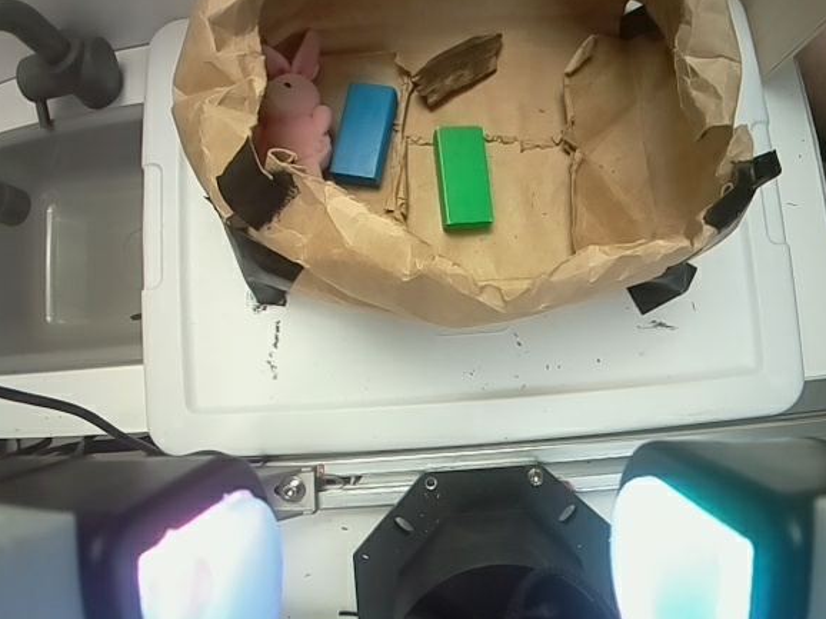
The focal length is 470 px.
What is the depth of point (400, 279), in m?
0.174
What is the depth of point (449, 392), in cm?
28.8
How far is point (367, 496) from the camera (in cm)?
28.1
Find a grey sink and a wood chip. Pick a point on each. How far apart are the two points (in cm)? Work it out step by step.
Grey sink: at (63, 255), depth ~ 31.8 cm
Wood chip: at (458, 69), depth ~ 29.3 cm
Difference in the image plane ~ 29.9 cm
Depth difference = 31.8 - 29.3 = 2.5 cm
Straight-line distance = sqrt(difference in the image plane**2 + depth difference**2) = sqrt(29.9**2 + 2.5**2) = 30.0 cm
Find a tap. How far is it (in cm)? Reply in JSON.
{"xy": [57, 63], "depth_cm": 27.9}
